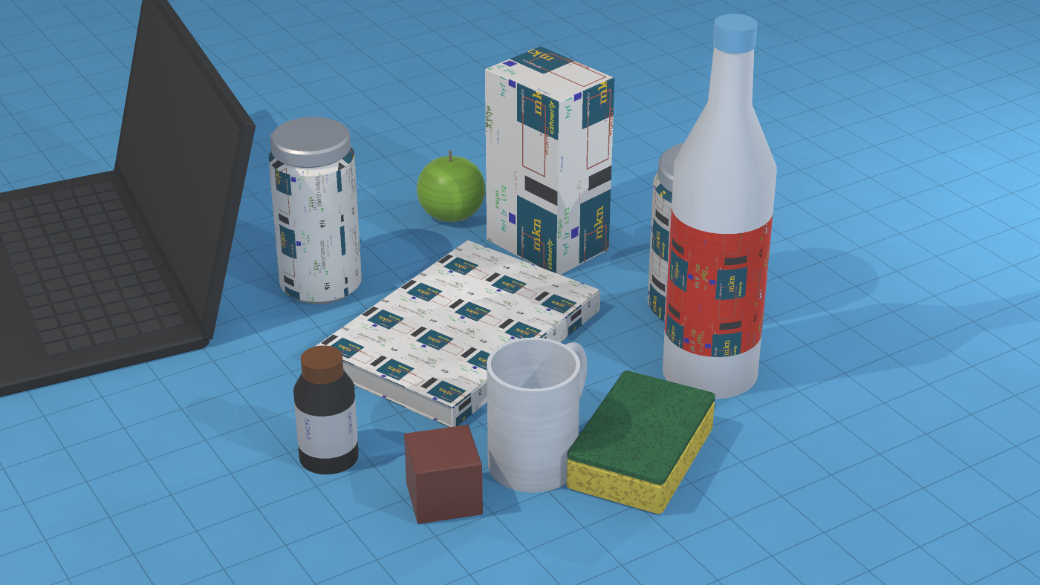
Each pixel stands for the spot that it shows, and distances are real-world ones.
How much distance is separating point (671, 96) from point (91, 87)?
1.991 ft

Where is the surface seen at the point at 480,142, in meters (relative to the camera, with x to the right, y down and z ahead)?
(-0.039, -0.148, 1.705)

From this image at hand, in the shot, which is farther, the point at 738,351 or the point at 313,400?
the point at 738,351

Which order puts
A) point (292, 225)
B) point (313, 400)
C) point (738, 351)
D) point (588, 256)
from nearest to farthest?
point (313, 400), point (738, 351), point (292, 225), point (588, 256)

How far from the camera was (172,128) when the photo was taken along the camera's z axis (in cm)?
147.5

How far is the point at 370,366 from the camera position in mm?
1347

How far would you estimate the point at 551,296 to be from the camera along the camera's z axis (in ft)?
4.697

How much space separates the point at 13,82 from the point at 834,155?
85.8cm

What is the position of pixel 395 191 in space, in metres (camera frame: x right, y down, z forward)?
(-0.117, -0.095, 1.622)

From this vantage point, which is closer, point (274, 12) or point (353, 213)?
point (353, 213)

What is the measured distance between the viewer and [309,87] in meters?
1.808

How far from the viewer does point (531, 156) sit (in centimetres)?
145.5

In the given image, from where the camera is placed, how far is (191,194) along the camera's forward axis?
1.428 metres

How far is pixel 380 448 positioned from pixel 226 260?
206 millimetres

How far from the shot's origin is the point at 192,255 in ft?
4.665

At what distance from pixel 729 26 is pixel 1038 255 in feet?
1.549

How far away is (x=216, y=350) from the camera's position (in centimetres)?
140.1
